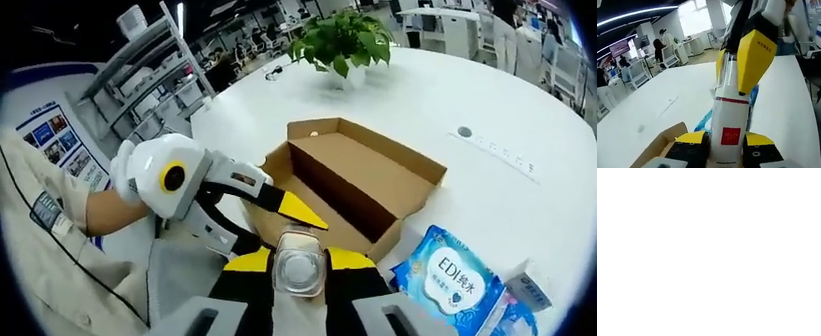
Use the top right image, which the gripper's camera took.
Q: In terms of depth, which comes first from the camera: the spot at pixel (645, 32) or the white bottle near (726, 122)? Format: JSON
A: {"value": "white bottle near (726, 122)"}
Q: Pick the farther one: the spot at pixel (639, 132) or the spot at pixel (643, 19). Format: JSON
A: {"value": "spot at pixel (643, 19)"}
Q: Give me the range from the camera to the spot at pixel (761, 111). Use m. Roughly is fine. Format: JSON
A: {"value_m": 0.34}
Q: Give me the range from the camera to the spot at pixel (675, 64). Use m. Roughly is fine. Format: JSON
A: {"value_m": 3.24}
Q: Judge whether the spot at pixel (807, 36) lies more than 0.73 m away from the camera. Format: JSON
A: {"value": true}
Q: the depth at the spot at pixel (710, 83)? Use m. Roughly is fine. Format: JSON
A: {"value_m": 0.63}
